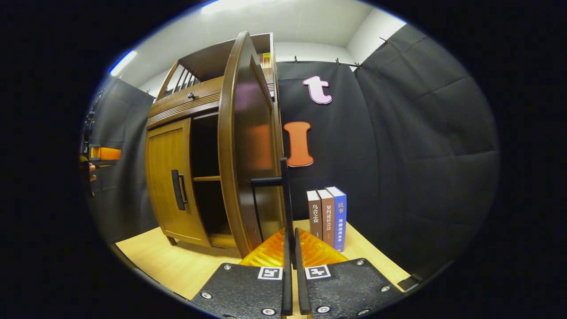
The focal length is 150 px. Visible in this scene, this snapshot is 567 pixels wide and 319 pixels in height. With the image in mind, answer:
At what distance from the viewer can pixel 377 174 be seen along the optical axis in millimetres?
839

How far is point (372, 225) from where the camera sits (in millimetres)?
813

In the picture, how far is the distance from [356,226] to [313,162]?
0.622 metres

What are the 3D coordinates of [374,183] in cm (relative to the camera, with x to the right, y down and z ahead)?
(62.0, 16.6, 83.9)

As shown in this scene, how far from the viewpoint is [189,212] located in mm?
392

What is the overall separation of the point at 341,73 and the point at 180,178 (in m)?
1.355

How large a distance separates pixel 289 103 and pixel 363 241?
1.041m

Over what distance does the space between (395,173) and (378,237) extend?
0.545 meters

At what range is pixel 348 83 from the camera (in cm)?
90.6

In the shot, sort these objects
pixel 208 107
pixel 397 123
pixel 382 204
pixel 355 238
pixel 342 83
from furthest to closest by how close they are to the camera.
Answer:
pixel 342 83 > pixel 382 204 > pixel 397 123 > pixel 355 238 > pixel 208 107

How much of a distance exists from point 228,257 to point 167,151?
1.793 ft

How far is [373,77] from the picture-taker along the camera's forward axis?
2.463ft

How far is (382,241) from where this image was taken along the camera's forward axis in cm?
69.4

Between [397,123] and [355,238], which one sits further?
[397,123]

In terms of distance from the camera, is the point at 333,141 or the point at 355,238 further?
the point at 333,141

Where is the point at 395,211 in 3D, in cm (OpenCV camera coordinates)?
(70.5, 35.1, 65.2)

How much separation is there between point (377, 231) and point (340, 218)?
703 millimetres

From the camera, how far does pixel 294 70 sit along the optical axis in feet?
3.158

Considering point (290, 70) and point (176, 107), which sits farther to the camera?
point (290, 70)

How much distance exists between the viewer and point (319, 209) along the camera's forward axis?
1.390 ft

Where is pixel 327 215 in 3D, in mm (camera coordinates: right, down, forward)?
(139, 198, 421)

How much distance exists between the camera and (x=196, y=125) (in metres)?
0.460

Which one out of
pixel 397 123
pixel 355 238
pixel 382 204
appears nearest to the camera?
pixel 355 238
